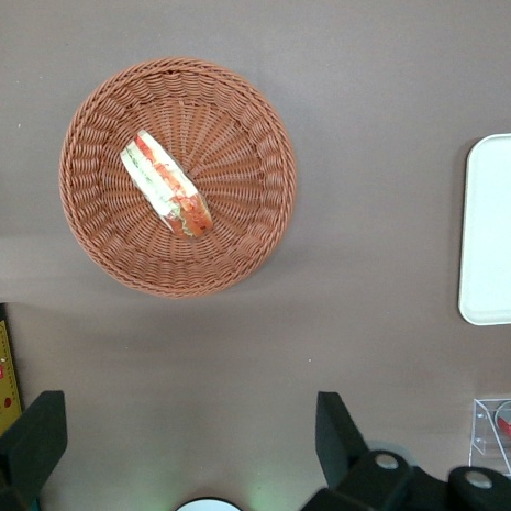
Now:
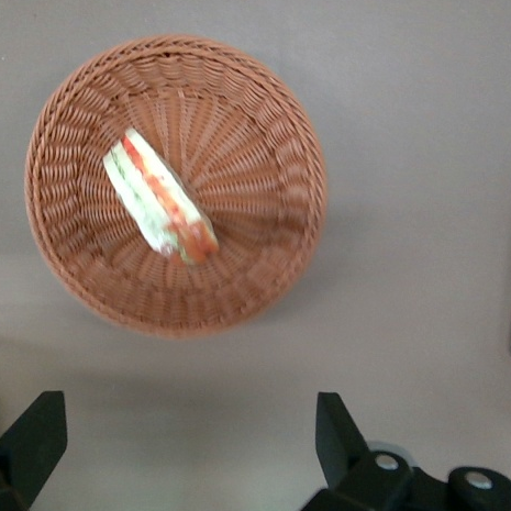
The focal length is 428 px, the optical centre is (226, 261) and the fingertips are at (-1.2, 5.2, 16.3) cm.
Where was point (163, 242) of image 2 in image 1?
[168, 210]
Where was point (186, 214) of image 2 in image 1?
[186, 190]
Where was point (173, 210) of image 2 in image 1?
[176, 187]
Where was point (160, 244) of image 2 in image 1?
[167, 212]
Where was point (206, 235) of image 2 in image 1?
[202, 208]
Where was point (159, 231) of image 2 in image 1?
[166, 202]
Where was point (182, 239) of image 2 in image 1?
[183, 210]
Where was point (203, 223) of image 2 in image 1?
[200, 198]
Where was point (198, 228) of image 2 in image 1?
[195, 199]
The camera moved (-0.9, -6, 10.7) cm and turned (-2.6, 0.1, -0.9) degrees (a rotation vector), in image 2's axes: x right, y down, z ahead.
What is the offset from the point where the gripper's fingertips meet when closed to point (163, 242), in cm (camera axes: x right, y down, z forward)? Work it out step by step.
Same point in image 1: (168, 210)
Lens distortion: small
Corrected for the turn = (168, 210) rotated by (2.6, -0.1, 0.9) degrees = (168, 189)
Parallax in y = 189 - 242 = -53 px
Pixels from centre = 189 - 261 = -72 px
Depth = (focal length × move down - pixels from centre × move ahead) / parallax = (428 × (-6) - (-72) × 10.7) / (-53) = (-2568 - (-770.4)) / (-53) = -1797.6 / (-53) = 33.9 cm
Right of the camera = (x - centre x) × depth / focal length = (163 - 226) × 33.9 / 428 = -5.0 cm
Down from the camera = (y - centre y) × depth / focal length = (242 - 261) × 33.9 / 428 = -1.5 cm
From the fingertips = (right, down, depth) - fingertips = (-5.0, -1.5, 33.9) - (-1.2, 5.2, 16.3) = (-3.8, -6.7, 17.6) cm
Between the fingers? no
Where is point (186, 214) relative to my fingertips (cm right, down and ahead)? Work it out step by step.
Same point in image 1: (186, 190)
Lens distortion: small
Corrected for the turn = (186, 190) rotated by (2.6, -0.1, 0.9) degrees = (186, 169)
Parallax in y = 169 - 214 = -45 px
Pixels from centre = 169 - 261 = -92 px
Depth = (focal length × move down - pixels from centre × move ahead) / parallax = (428 × (-6) - (-92) × 10.7) / (-45) = (-2568 - (-984.4)) / (-45) = -1583.6 / (-45) = 35.2 cm
Right of the camera = (x - centre x) × depth / focal length = (186 - 226) × 35.2 / 428 = -3.3 cm
Down from the camera = (y - centre y) × depth / focal length = (214 - 261) × 35.2 / 428 = -3.9 cm
From the fingertips = (right, down, depth) - fingertips = (-3.3, -3.9, 35.2) - (-1.2, 5.2, 16.3) = (-2.1, -9.1, 18.9) cm
Between the fingers? no
